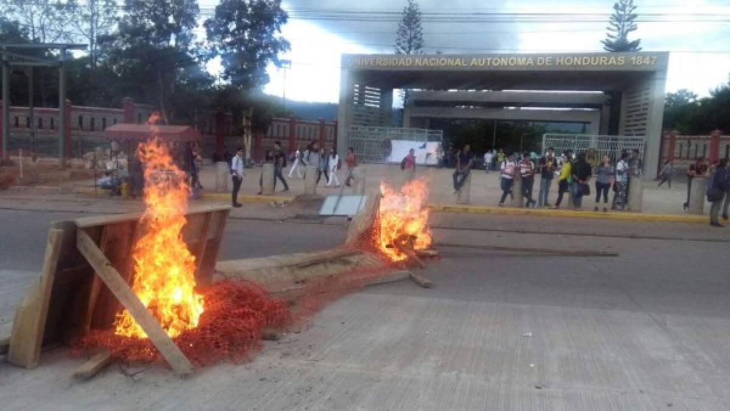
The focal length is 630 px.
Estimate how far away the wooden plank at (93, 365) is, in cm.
464.5
